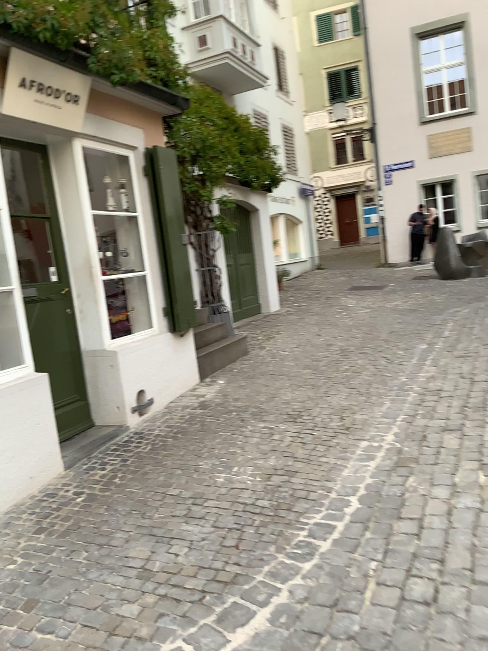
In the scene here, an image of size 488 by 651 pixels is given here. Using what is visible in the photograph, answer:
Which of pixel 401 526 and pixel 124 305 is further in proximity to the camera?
pixel 124 305

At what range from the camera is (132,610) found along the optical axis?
2184mm

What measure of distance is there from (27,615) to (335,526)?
4.65 ft

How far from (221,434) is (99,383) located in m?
1.09

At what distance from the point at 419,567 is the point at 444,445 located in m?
1.35

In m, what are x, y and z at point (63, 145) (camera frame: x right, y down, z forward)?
(-1.38, -1.36, 4.12)

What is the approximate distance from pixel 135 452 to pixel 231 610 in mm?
1898

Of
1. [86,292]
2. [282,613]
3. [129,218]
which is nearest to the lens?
[282,613]

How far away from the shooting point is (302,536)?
2600 millimetres

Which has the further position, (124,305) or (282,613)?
(124,305)

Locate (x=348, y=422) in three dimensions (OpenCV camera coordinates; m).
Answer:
(0.78, 0.75, 4.11)

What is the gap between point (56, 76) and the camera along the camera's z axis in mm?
3715

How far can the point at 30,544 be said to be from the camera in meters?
2.78

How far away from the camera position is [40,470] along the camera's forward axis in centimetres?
348

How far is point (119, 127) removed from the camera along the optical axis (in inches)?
177

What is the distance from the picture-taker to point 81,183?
4.28 meters

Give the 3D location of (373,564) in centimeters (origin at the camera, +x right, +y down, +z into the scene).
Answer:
(55, 102, 231)

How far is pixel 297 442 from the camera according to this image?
3.80m

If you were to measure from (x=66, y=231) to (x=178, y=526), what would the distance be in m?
2.51

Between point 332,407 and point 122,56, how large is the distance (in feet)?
10.2

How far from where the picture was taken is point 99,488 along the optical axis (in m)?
3.36

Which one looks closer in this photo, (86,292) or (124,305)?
(86,292)

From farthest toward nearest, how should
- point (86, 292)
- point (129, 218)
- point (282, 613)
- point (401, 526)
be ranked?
1. point (129, 218)
2. point (86, 292)
3. point (401, 526)
4. point (282, 613)
